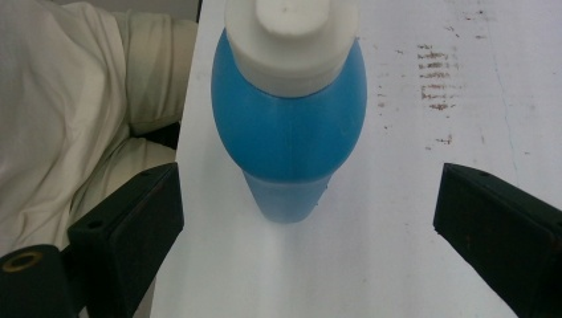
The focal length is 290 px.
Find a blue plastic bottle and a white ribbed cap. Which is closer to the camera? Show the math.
Blue plastic bottle: at (289, 135), depth ≈ 8.2 cm
White ribbed cap: at (292, 36), depth ≈ 5.7 cm
Compare the depths: 5.7 < 8.2
Closer to the camera: white ribbed cap
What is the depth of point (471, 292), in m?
0.220
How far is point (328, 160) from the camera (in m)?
0.089
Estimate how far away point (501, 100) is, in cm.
26.9
